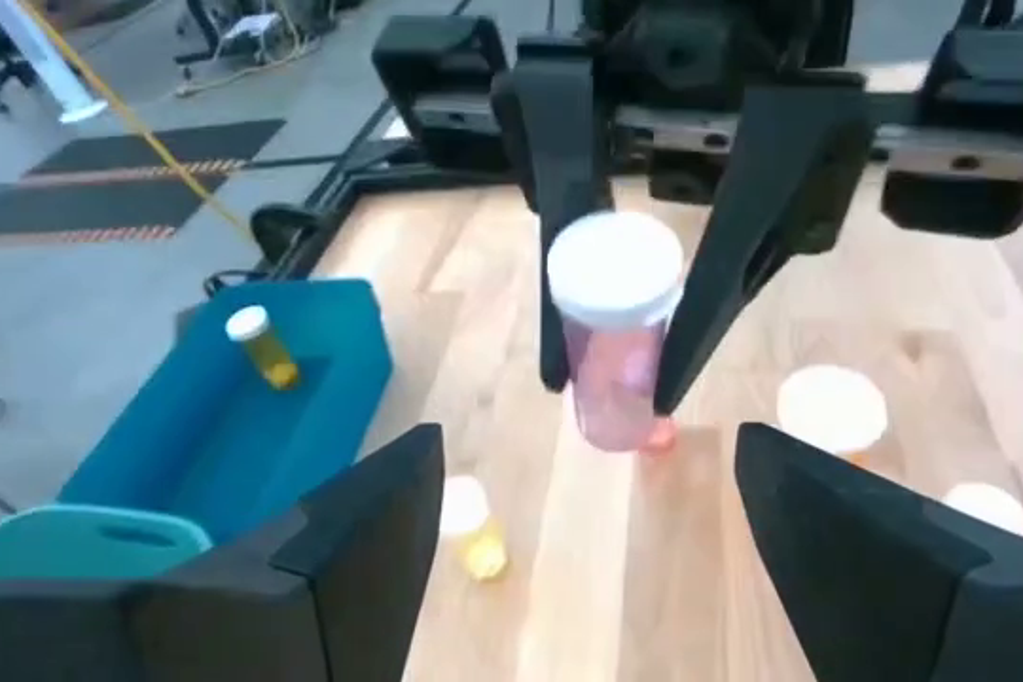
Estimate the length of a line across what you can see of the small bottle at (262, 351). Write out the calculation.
Physical size: about 6.5 cm
Edges: (239, 309), (284, 389)
Size in the image = sqrt((284 - 239)^2 + (389 - 309)^2) = 92 px
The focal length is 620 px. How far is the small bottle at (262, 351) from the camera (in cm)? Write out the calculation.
Depth = focal length * physical size / size in the image = 620 * 6.5 / 92 = 43.8 cm
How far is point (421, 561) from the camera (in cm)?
9.2
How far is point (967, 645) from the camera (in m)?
0.06
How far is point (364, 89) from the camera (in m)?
3.16
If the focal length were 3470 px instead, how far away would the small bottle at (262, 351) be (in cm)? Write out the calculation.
Depth = focal length * physical size / size in the image = 3470 * 6.5 / 92 = 245.2 cm
